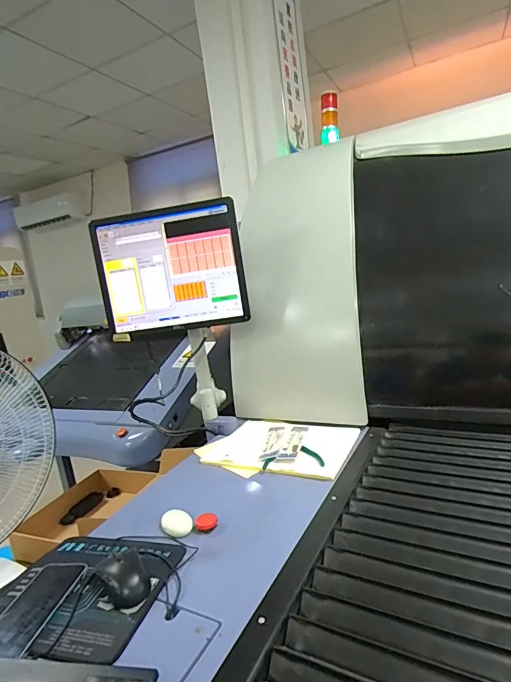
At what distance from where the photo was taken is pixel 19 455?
97.2cm

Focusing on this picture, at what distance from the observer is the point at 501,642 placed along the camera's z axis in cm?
45.1

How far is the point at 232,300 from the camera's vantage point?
1.086m

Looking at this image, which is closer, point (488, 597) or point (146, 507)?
point (488, 597)

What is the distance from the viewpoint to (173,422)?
178.5 centimetres

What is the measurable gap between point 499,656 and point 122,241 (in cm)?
107.1

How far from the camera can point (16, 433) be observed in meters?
0.994

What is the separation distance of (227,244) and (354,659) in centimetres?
86.2

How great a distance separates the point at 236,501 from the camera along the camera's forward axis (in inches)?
31.90

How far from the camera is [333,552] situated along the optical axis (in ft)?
2.025

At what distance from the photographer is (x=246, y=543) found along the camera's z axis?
2.230ft

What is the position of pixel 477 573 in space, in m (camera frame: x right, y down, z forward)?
(0.290, 0.304, 0.542)

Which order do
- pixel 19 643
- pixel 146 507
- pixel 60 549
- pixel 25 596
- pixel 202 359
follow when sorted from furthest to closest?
1. pixel 202 359
2. pixel 146 507
3. pixel 60 549
4. pixel 25 596
5. pixel 19 643

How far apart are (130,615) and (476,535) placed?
1.658 ft

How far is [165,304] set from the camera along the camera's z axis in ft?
3.630

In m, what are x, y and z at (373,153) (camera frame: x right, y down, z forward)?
(0.355, -0.565, 1.247)

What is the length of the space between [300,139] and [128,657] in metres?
2.384

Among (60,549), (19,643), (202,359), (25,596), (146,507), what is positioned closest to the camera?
(19,643)

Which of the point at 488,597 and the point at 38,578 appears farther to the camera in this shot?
the point at 38,578

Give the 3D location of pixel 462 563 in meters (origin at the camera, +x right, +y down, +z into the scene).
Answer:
(0.280, 0.300, 0.560)

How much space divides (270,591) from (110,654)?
0.205 metres

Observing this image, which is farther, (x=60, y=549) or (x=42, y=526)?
(x=42, y=526)

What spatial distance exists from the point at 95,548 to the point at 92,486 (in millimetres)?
803
